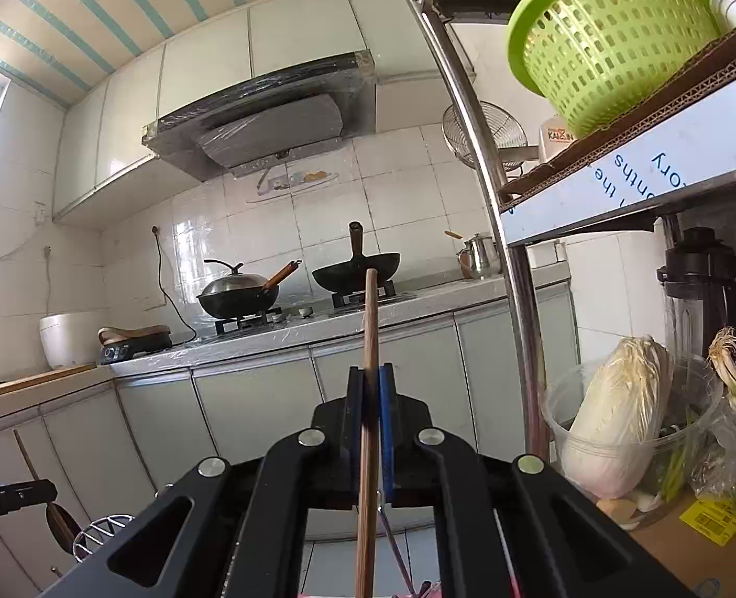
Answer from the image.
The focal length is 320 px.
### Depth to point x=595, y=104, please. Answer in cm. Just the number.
13.3

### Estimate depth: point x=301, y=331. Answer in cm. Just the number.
84.2

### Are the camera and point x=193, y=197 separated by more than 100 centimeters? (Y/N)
Y.

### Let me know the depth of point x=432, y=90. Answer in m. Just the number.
1.064

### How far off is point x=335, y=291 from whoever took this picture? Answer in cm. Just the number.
112.4

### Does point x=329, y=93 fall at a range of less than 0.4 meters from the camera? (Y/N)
N.

